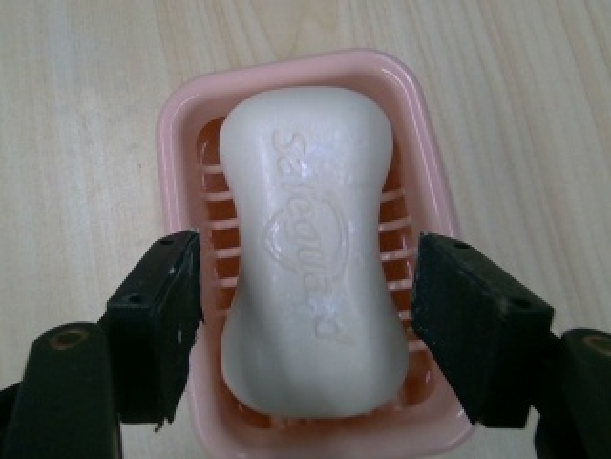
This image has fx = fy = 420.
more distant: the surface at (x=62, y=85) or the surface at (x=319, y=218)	surface at (x=62, y=85)
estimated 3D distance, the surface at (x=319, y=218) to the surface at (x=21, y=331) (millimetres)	122
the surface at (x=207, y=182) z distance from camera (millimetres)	127
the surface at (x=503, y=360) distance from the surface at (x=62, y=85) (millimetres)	179
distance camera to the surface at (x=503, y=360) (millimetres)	71
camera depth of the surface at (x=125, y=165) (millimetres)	157
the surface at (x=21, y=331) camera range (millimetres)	145
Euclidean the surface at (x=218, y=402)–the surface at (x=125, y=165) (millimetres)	96
